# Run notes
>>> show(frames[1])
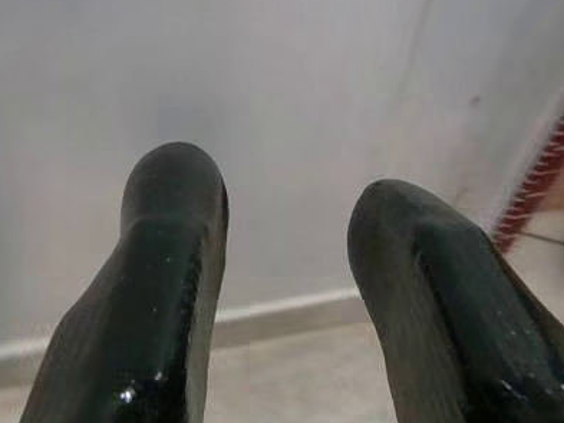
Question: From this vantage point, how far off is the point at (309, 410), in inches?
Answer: 36 in

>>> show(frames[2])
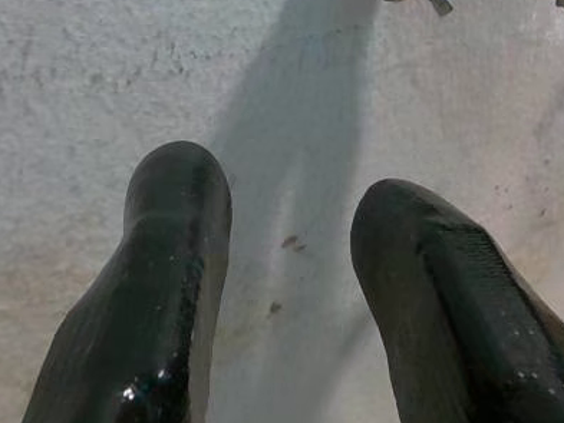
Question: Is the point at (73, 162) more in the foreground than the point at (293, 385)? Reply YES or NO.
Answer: YES

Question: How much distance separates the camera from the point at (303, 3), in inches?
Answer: 7 in

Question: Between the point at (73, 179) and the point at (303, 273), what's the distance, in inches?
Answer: 4 in

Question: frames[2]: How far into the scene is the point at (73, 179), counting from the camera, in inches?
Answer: 6 in

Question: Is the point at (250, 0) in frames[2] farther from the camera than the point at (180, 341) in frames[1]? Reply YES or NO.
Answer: YES

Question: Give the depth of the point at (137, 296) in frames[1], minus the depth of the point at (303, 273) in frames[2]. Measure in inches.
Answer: -6 in

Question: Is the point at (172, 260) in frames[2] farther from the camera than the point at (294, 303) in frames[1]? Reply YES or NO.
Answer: NO

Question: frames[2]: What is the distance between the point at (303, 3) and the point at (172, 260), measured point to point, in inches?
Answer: 5 in

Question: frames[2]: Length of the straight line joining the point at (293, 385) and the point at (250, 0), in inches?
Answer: 7 in

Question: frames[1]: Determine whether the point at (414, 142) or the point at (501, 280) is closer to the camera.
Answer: the point at (501, 280)

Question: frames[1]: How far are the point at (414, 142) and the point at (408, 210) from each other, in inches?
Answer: 29 in

